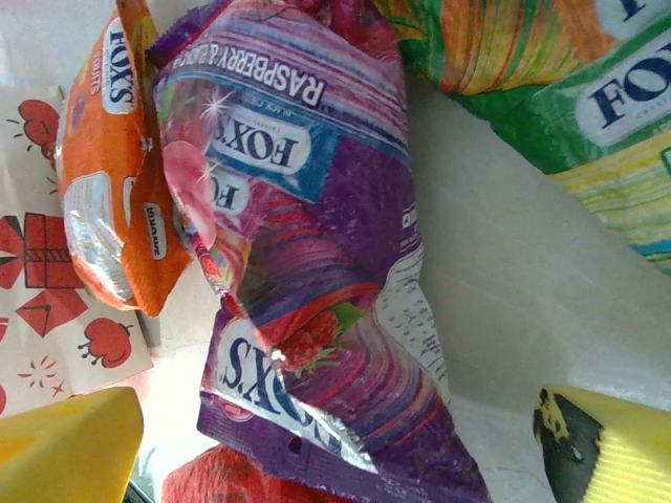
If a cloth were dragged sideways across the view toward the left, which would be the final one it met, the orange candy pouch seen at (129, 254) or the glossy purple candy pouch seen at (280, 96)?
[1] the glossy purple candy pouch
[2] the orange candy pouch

2

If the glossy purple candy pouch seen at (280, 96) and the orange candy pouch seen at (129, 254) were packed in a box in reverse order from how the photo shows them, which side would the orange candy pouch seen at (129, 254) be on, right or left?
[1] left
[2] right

2

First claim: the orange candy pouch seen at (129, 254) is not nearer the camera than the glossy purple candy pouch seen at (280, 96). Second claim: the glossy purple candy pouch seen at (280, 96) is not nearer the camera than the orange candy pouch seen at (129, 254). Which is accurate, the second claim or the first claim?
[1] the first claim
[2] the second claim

1

